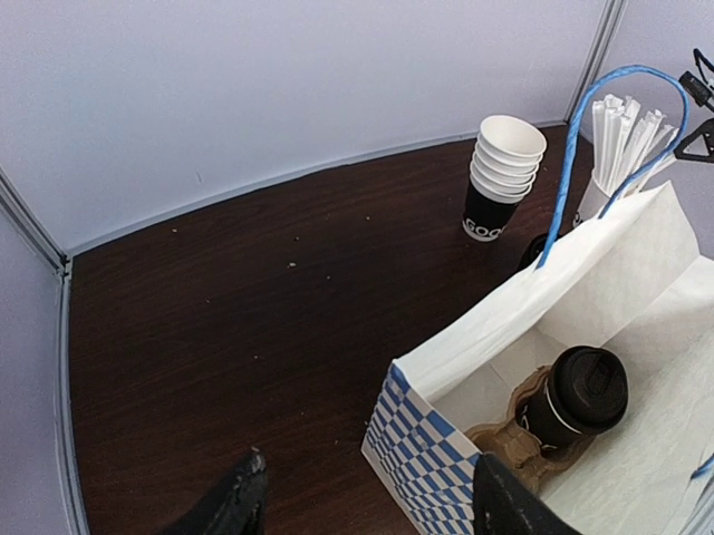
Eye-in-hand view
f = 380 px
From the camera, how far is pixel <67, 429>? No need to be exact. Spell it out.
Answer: thirty-six centimetres
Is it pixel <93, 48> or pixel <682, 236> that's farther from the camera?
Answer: pixel <93, 48>
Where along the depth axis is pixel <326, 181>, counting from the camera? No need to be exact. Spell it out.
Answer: sixty-two centimetres
